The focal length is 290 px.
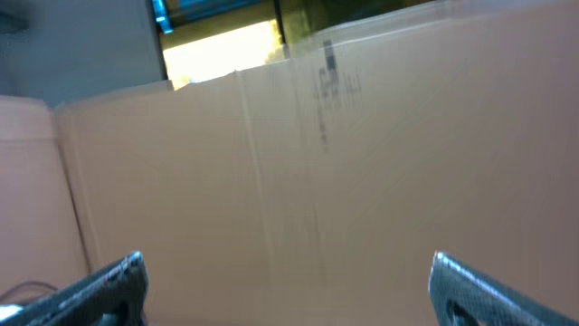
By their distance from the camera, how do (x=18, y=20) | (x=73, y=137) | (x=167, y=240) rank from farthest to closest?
(x=18, y=20) → (x=73, y=137) → (x=167, y=240)

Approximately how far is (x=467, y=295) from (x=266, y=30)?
2.640 m

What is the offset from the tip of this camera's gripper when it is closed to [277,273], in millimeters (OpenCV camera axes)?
(-26, 271, 711)

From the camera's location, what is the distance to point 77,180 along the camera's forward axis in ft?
3.333

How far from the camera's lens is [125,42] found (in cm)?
265.5

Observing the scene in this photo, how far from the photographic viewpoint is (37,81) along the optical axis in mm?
3004

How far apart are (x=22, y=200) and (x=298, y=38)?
2.194 metres

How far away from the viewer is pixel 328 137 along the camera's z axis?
0.715m

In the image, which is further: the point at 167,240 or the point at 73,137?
the point at 73,137

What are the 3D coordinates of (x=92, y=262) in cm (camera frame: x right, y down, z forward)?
(-69.1, 35.7, 103.5)

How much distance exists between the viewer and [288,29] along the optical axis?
7.913 ft

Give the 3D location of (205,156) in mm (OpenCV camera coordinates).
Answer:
(-229, -16, 829)

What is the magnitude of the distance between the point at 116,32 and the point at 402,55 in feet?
9.452

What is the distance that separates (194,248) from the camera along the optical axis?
0.881 metres

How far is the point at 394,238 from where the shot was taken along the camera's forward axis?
69.9cm

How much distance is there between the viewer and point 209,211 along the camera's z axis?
84.7 centimetres

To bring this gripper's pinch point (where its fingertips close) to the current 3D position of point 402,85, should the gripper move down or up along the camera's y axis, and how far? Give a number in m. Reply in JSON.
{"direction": "up", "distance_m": 0.204}

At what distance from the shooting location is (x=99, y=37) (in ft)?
8.934

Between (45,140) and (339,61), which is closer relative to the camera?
(339,61)

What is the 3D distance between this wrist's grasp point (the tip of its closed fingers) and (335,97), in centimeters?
64.2

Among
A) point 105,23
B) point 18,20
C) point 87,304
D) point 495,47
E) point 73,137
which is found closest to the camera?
point 87,304

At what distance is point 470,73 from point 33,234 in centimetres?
132.2

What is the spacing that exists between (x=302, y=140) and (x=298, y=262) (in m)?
0.323

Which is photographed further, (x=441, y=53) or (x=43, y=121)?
(x=43, y=121)

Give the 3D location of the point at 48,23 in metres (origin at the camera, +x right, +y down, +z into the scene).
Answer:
(-2.364, -1.373, 2.883)

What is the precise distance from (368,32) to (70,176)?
1073 millimetres

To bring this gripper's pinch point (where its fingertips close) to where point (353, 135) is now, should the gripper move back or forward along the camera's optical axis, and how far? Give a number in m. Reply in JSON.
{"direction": "forward", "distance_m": 0.602}
